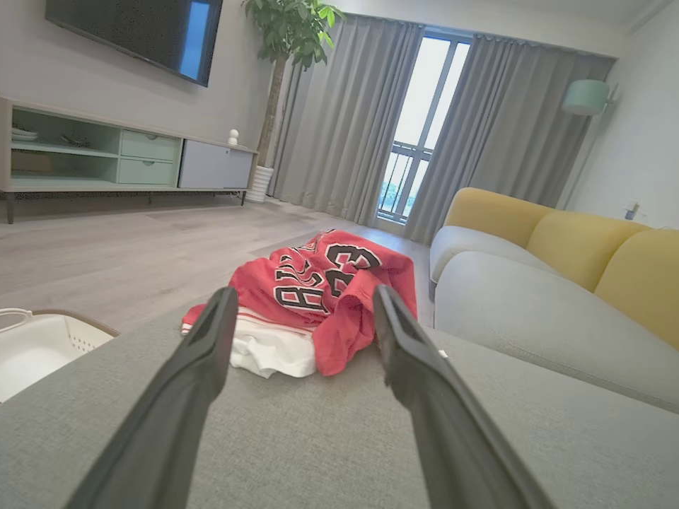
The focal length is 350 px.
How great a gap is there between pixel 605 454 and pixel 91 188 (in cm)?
198.9

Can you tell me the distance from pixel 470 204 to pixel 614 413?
2604 mm

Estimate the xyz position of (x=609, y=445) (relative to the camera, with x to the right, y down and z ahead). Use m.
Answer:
(0.260, 0.184, 0.340)

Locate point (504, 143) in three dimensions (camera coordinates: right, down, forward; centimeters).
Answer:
(157.4, -105.9, 351.4)

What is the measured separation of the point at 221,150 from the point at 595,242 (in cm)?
231.1

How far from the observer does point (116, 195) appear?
7.144ft

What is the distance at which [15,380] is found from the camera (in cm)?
54.3

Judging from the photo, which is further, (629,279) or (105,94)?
(105,94)

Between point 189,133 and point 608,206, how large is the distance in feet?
9.958

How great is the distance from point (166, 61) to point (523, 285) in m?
2.342

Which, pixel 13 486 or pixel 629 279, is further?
pixel 629 279

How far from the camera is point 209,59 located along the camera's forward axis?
8.114 feet

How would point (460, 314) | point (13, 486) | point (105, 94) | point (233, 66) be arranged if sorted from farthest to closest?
point (233, 66), point (105, 94), point (460, 314), point (13, 486)

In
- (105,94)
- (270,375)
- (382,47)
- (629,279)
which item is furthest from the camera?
(382,47)

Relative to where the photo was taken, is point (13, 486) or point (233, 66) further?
point (233, 66)

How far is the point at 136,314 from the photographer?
3.238 ft

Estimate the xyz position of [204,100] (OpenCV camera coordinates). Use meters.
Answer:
(-1.068, -1.230, 2.688)

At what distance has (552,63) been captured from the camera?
3.338m

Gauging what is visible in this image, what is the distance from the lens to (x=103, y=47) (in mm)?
1785

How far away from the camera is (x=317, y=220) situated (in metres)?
3.377

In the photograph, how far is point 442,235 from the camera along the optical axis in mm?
2506

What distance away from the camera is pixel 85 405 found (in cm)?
23.4

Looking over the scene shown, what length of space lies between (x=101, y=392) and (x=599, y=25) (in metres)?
4.304
